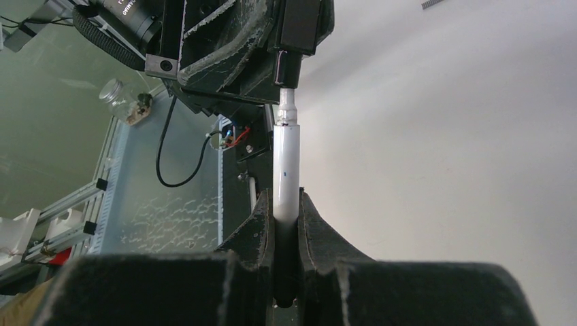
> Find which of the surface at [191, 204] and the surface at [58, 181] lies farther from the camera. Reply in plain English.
The surface at [58, 181].
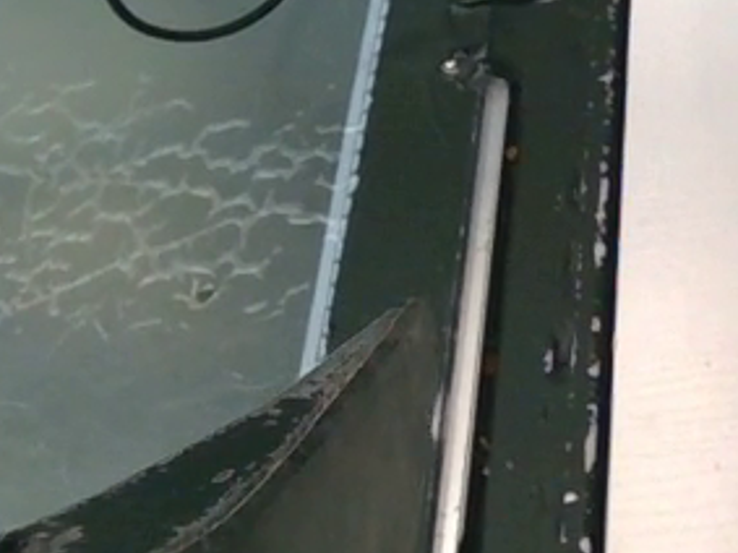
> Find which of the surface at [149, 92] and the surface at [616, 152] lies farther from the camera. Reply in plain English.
The surface at [149, 92].
